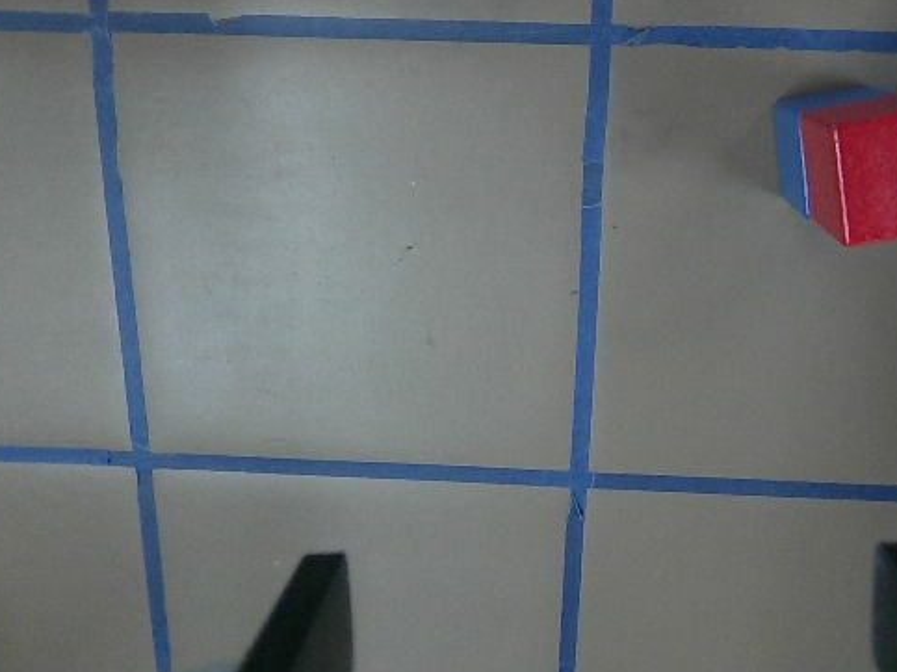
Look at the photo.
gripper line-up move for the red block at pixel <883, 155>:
right by 11.8 centimetres, up by 7.7 centimetres
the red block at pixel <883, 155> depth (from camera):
33.1 centimetres
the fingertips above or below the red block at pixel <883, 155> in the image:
below
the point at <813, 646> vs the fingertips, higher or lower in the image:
lower
